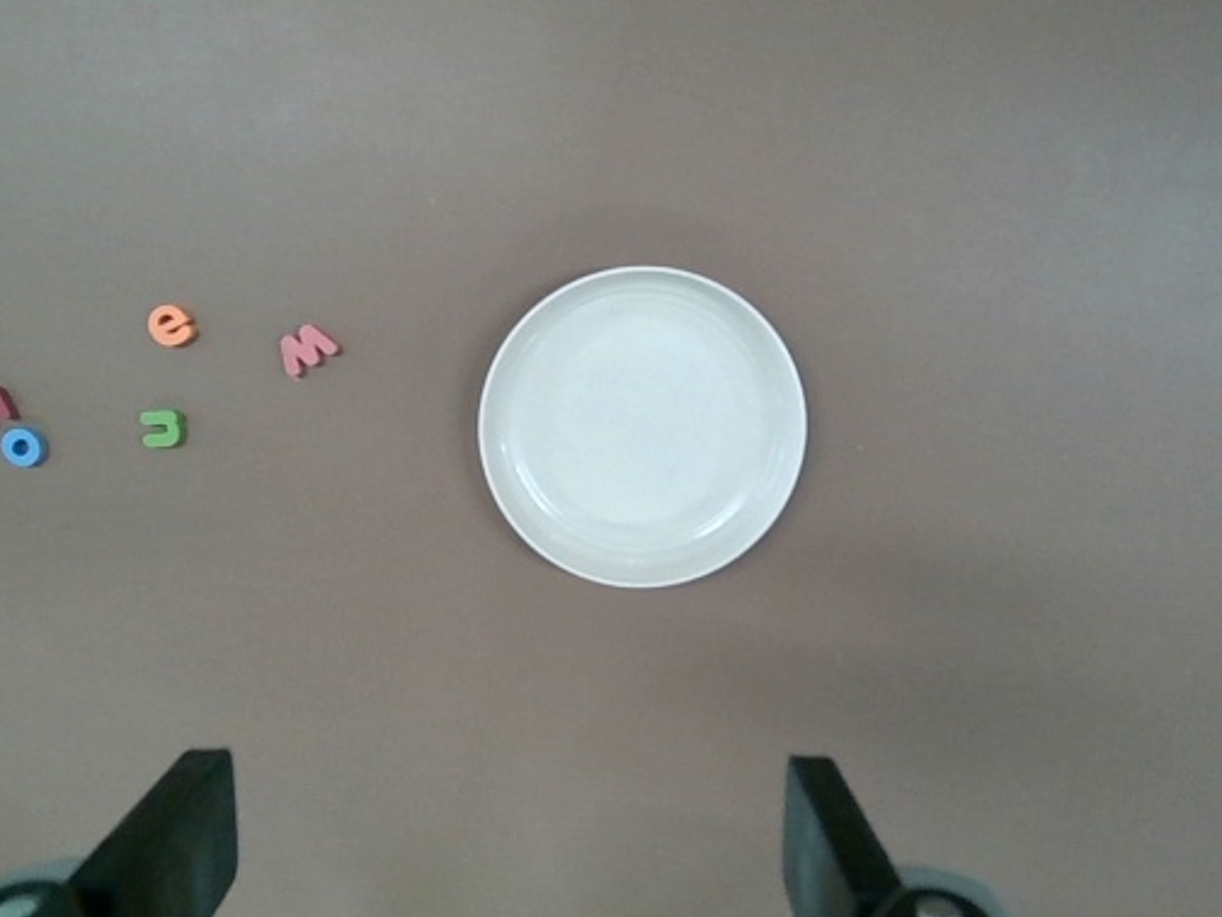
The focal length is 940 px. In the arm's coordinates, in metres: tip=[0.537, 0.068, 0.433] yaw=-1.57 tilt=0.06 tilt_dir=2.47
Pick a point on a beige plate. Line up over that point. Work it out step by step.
Beige plate: pixel (641, 428)
Going straight down, the gripper lands at: (580, 421)
Offset right in the image ~ 0.038 m
Offset up in the image ~ -0.005 m
Image right, in the arm's axes = (cos(yaw), sin(yaw)) = (cos(-1.57), sin(-1.57)) = (0.001, -1.000)
Image up, in the arm's axes = (-sin(yaw), cos(yaw)) = (1.000, 0.001)
Move = offset right * image right + offset up * image up = 0.038 * (0.001, -1.000) + (-0.005) * (1.000, 0.001) = (-0.005, -0.038) m
Target = tip + move = (0.537, 0.068) + (-0.005, -0.038) = (0.532, 0.030) m
Length of the move = sqrt((-0.005)**2 + (-0.038)**2) = 0.038 m
Lined up before moving (within 0.02 m)? 0.038 >= 0.02, so no
